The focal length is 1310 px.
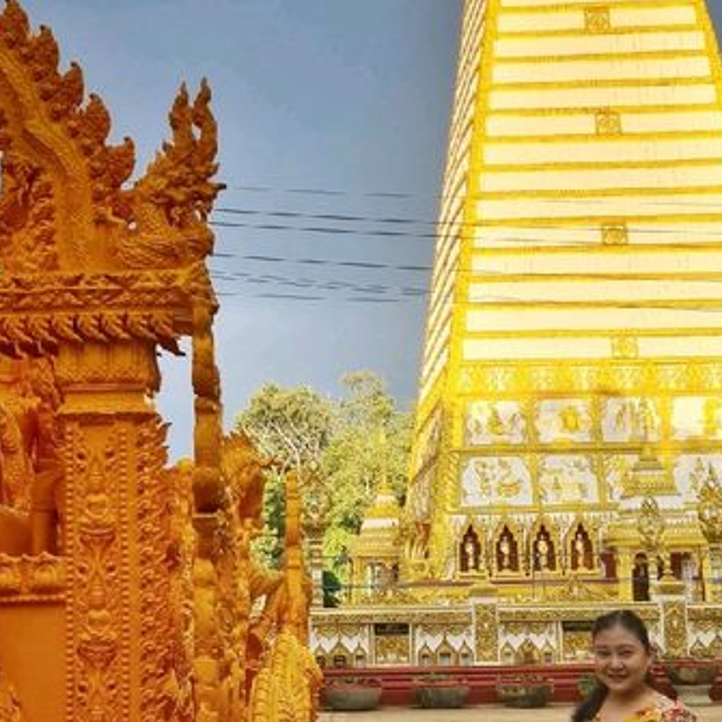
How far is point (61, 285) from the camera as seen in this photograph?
327 centimetres

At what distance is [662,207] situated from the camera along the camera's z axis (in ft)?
102

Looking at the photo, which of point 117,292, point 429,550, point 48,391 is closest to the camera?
point 117,292

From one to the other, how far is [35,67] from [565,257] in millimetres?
27911

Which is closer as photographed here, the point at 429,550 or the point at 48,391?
the point at 48,391

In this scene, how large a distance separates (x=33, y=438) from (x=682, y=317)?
26776 millimetres

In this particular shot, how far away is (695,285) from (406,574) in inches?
372

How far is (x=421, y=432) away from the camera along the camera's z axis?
109 feet

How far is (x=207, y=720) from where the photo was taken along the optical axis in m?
2.75

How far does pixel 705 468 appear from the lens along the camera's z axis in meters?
29.4

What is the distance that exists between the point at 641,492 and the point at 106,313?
2367 cm

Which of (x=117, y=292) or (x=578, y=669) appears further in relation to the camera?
(x=578, y=669)

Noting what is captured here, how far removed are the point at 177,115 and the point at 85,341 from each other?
62cm

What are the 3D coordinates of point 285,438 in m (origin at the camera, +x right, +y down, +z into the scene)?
(-2.85, 2.88, 49.55)

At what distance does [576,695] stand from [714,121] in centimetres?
1893

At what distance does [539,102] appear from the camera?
3185 centimetres

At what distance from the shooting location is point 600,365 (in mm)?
30115

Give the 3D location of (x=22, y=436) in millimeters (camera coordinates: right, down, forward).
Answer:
(-1324, 294, 5102)

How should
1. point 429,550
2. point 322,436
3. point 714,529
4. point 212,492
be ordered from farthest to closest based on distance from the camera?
point 322,436
point 429,550
point 714,529
point 212,492

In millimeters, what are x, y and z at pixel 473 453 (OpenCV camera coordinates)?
(2448, 2006, 29185)

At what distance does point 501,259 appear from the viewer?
101 feet

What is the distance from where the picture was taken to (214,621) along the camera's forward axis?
2.85m

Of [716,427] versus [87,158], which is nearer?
[87,158]
